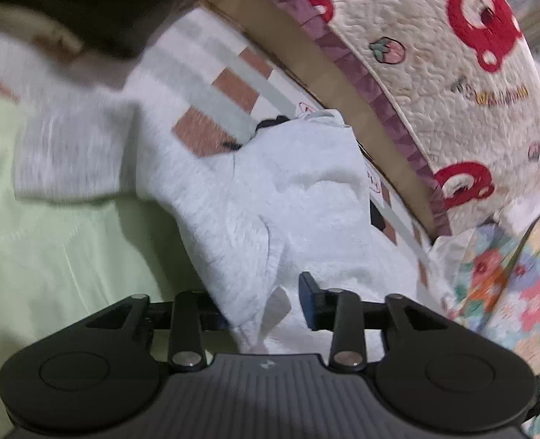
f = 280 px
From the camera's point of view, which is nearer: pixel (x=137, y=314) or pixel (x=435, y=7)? Pixel (x=137, y=314) is closest.
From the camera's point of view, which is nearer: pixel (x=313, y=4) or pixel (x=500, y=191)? Pixel (x=313, y=4) is closest.
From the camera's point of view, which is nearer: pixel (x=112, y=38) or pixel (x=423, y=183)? Pixel (x=112, y=38) is closest.
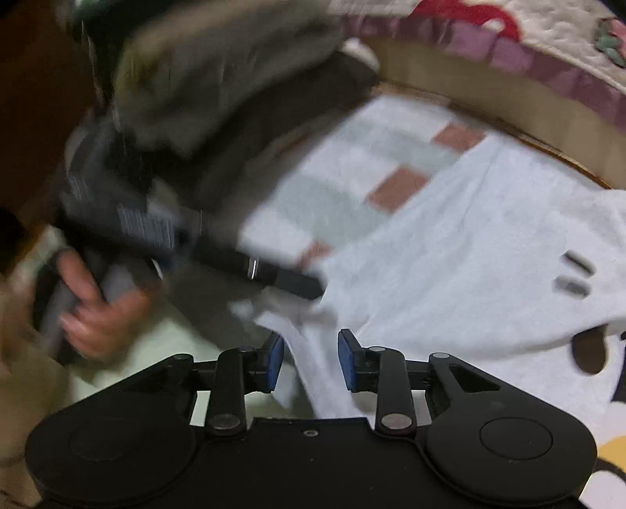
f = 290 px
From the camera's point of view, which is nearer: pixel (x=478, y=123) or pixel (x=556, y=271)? Pixel (x=556, y=271) is closest.
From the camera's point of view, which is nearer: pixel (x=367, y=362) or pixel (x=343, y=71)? Pixel (x=367, y=362) is closest.
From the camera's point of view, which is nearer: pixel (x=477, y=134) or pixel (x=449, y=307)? Pixel (x=449, y=307) is closest.
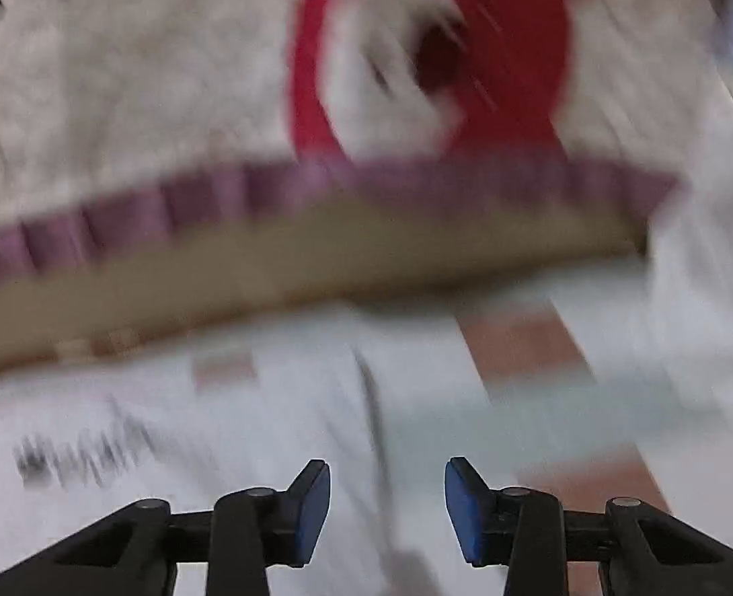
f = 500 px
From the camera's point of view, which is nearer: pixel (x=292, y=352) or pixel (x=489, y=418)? Pixel (x=489, y=418) is closest.
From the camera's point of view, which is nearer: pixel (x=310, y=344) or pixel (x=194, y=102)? Pixel (x=194, y=102) is closest.
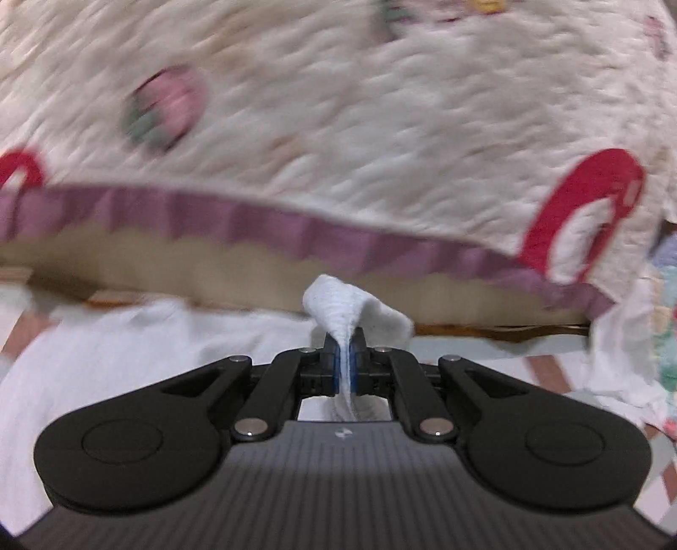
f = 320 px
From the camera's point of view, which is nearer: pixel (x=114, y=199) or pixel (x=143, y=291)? Pixel (x=114, y=199) is closest.
